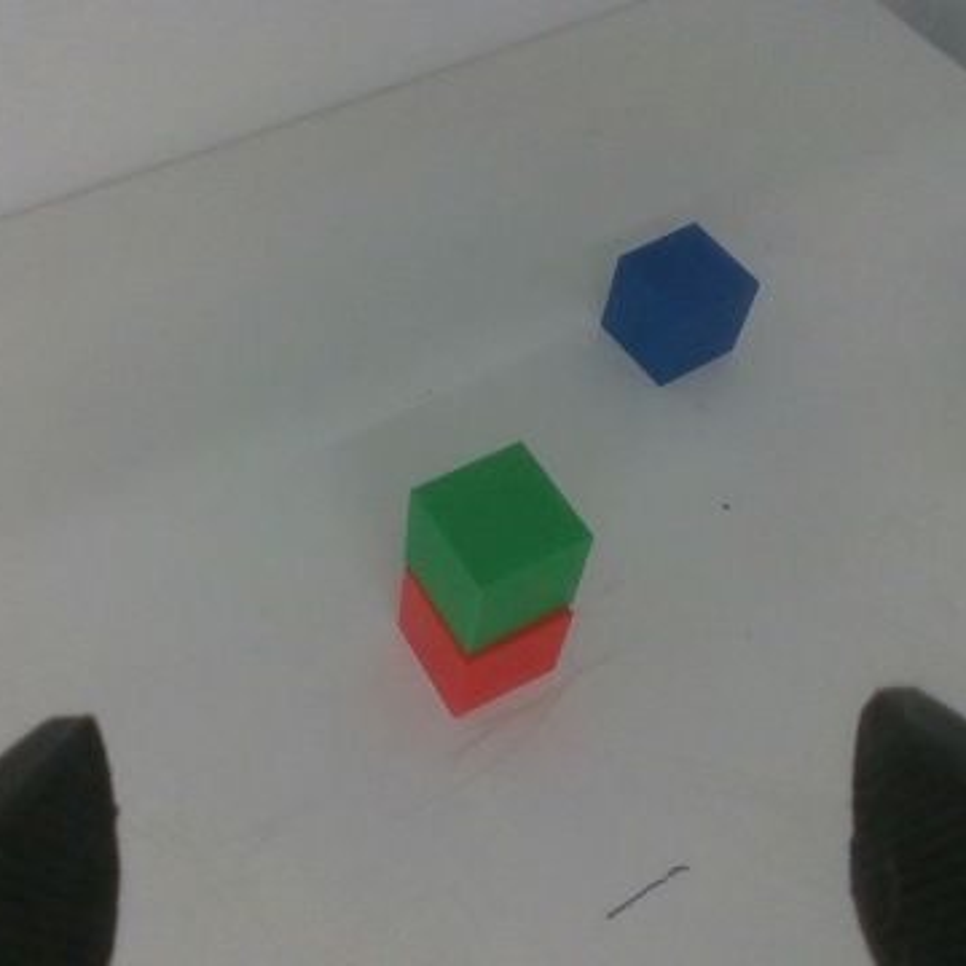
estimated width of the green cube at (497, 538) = 65 millimeters.
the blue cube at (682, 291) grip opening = 74 millimeters.
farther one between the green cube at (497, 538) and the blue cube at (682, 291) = The blue cube.
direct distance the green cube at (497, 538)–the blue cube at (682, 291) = 210 millimeters.
